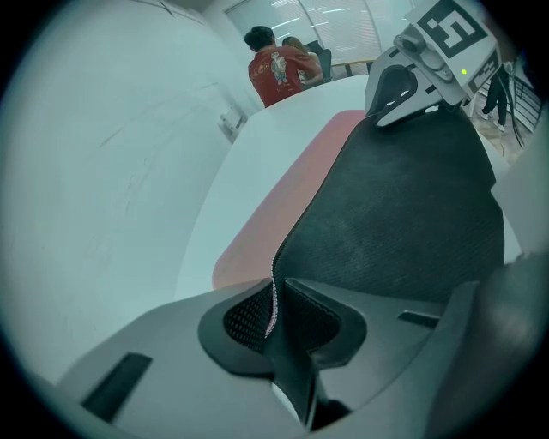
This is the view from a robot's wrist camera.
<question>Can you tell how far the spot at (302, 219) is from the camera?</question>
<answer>Estimated at 13.4 cm.</answer>
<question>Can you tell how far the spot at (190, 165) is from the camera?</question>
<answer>Estimated at 40.2 cm.</answer>
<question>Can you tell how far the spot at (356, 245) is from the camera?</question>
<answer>Estimated at 10.9 cm.</answer>
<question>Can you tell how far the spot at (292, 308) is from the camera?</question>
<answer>Estimated at 8.9 cm.</answer>
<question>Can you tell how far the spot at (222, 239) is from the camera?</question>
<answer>Estimated at 22.8 cm.</answer>
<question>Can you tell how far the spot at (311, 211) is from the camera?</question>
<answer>Estimated at 13.5 cm.</answer>
